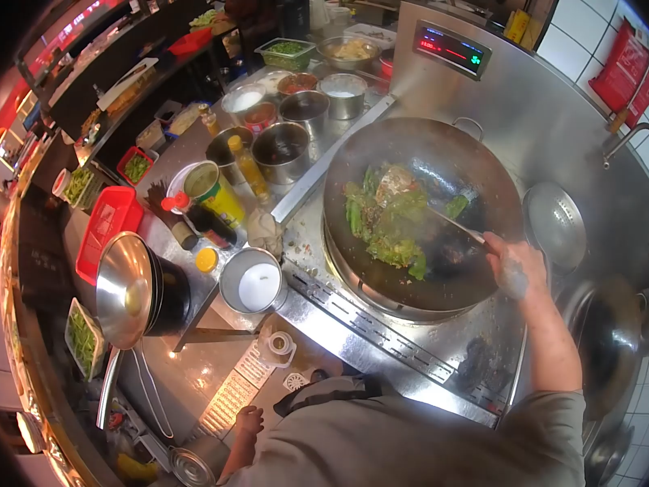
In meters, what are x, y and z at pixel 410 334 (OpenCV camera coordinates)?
(0.217, 0.230, 0.580)

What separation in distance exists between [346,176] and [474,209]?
375mm

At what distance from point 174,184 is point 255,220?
1.125ft

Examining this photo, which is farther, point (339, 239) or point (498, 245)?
point (339, 239)

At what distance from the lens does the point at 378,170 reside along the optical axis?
64.7 centimetres

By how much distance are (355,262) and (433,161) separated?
39.5 cm

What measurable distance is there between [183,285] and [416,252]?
639mm

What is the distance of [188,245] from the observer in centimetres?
65.3

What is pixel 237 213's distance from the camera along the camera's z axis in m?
0.672

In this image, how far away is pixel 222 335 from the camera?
97.9 centimetres

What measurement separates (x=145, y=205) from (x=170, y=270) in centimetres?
29.7

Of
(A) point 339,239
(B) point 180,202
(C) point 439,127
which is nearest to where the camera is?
(B) point 180,202

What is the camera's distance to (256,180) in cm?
63.6

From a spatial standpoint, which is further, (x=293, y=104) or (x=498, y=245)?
(x=293, y=104)

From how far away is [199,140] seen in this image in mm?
824

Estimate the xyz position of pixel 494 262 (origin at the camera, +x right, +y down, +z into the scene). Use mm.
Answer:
(293, 29, 360)

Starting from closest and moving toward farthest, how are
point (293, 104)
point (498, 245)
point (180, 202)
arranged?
point (498, 245) → point (180, 202) → point (293, 104)

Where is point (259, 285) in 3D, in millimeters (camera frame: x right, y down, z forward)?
(-158, 100, 587)

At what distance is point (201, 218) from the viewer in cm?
51.9

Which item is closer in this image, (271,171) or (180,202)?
(180,202)

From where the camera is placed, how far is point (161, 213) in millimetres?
679

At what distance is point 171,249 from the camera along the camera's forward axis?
67.9 cm

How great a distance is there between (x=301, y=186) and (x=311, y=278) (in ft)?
0.849
